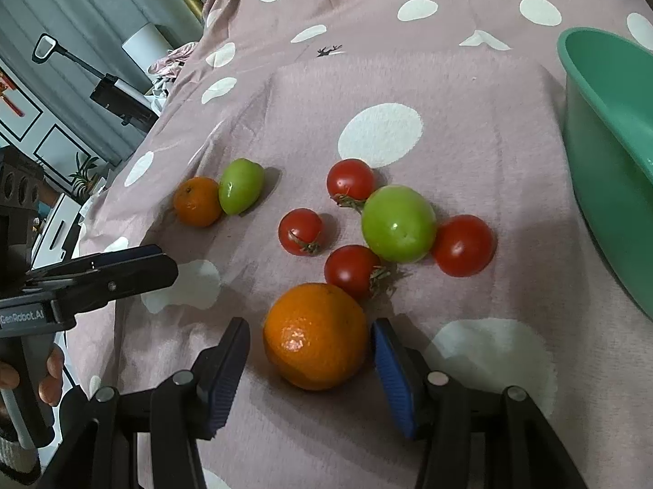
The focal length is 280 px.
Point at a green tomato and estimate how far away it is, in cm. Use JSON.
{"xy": [397, 218], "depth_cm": 11.0}
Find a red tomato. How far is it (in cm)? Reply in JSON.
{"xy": [463, 249], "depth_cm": 11.0}
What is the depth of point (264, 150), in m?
0.25
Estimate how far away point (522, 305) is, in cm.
8.8
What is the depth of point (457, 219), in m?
0.12
